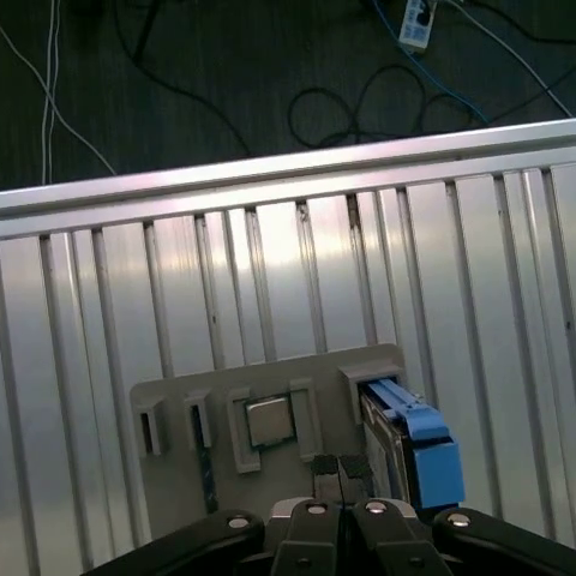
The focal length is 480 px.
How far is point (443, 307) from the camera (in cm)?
37.7
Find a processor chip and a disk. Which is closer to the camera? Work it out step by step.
Processor chip: pixel (268, 423), depth ≈ 35.0 cm
Disk: pixel (417, 443), depth ≈ 21.4 cm
Depths: 21.4 < 35.0
Closer: disk
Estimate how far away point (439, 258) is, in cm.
37.8
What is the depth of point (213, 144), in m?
1.209
